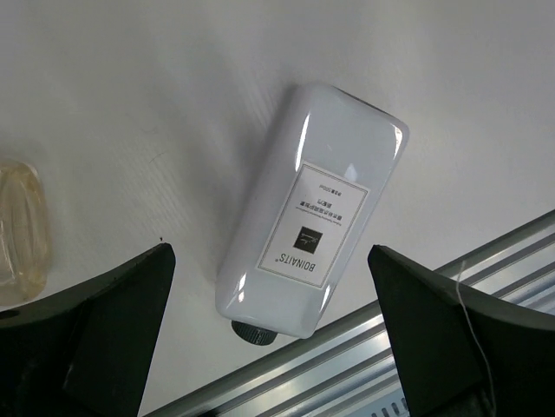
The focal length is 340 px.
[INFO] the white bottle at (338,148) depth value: 20.5 centimeters
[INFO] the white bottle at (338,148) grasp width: 7.6 centimeters
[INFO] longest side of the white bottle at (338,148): 17.7 centimeters
